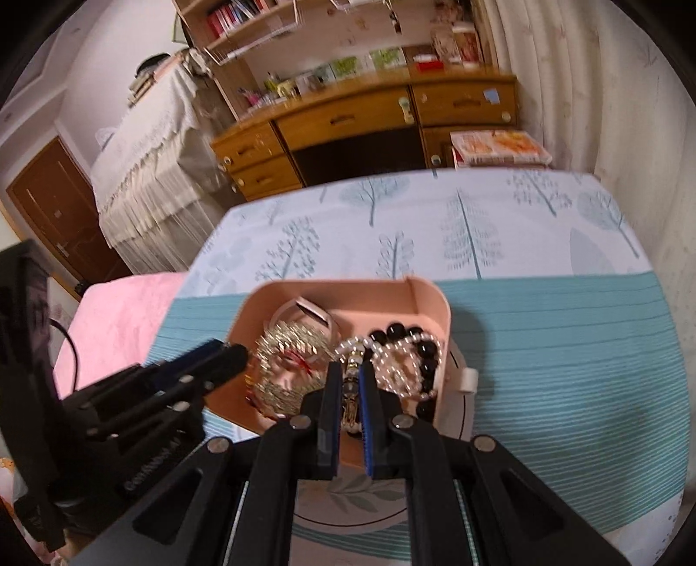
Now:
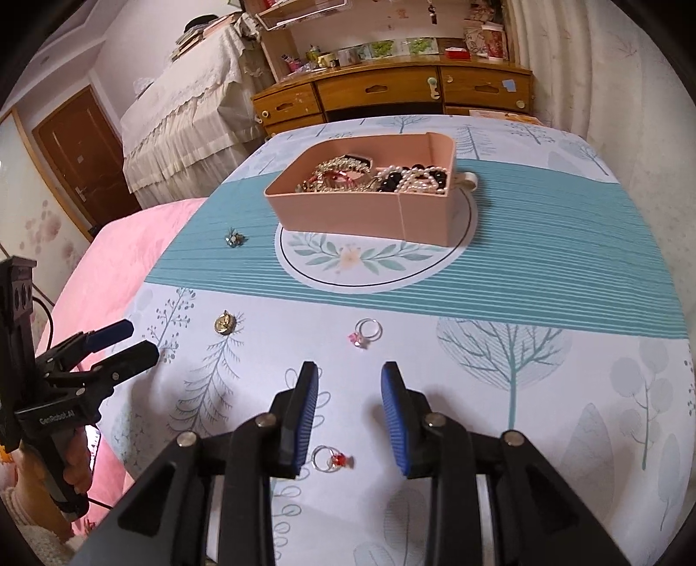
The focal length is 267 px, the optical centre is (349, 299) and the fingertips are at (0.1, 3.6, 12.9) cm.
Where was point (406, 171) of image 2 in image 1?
[378, 346]
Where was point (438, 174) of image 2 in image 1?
[423, 348]
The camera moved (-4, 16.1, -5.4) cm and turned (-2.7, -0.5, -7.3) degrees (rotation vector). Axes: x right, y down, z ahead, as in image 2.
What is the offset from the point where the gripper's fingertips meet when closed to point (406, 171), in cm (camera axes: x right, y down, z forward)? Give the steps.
In image 1: (378, 346)
Lens distortion: too large to triangulate
Estimated depth ≈ 25.1 cm
Right of the camera ≈ 6.0 cm
Down from the camera ≈ -13.4 cm
Offset = (right, down, depth) - fingertips = (6.0, -13.4, 25.1) - (0.1, 3.6, 12.9) = (5.9, -17.0, 12.2) cm
Would the fingertips close on that exact spot? no
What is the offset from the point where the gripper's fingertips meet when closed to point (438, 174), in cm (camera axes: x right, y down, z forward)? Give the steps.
In image 1: (423, 348)
Lens distortion: too large to triangulate
Estimated depth ≈ 24.0 cm
Right of the camera ≈ 9.1 cm
Down from the camera ≈ -12.8 cm
Offset = (right, down, depth) - fingertips = (9.1, -12.8, 24.0) - (0.1, 3.6, 12.9) = (9.0, -16.4, 11.1) cm
Would the fingertips close on that exact spot? no
